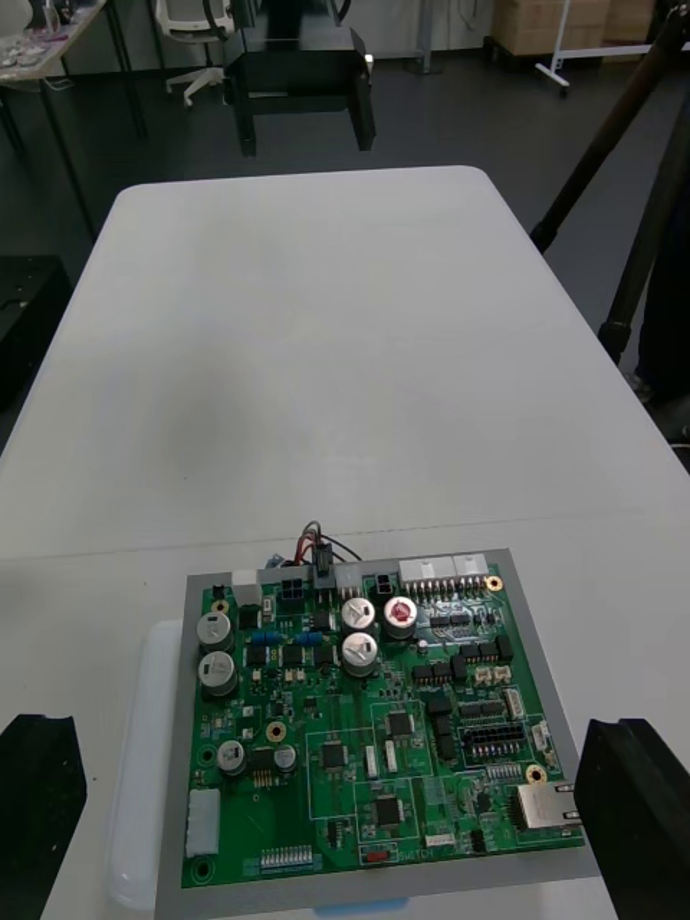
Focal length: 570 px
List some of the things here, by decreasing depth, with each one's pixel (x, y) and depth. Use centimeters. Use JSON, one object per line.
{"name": "cardboard box", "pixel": [523, 28], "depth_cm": 398.2}
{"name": "white office chair", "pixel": [181, 20], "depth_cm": 362.8}
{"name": "black tripod", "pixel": [614, 334], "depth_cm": 96.7}
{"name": "green circuit board", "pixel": [315, 766], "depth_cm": 26.1}
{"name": "gray metal plate", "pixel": [380, 884], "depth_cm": 23.1}

